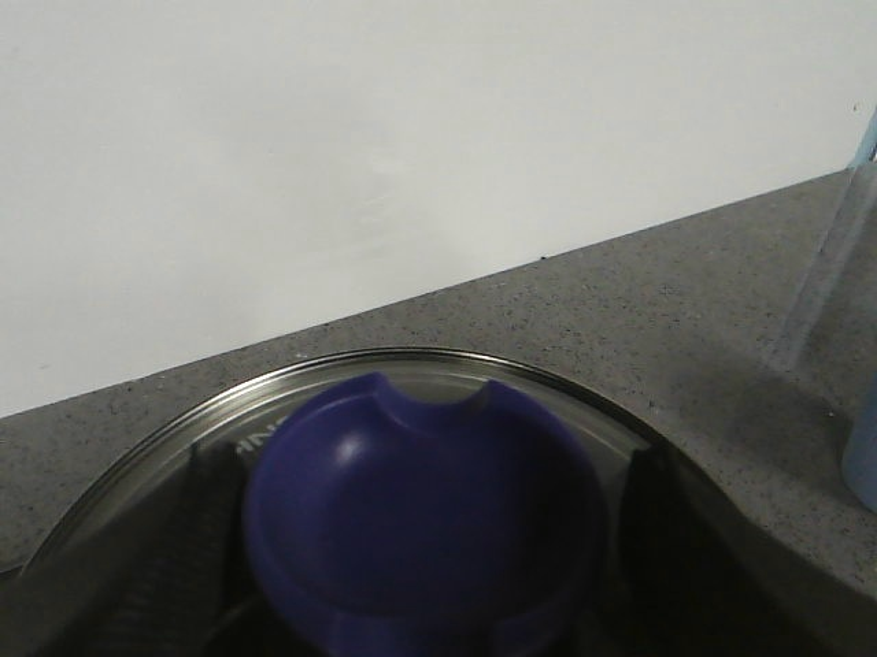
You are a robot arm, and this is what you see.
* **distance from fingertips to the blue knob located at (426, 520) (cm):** 1.1
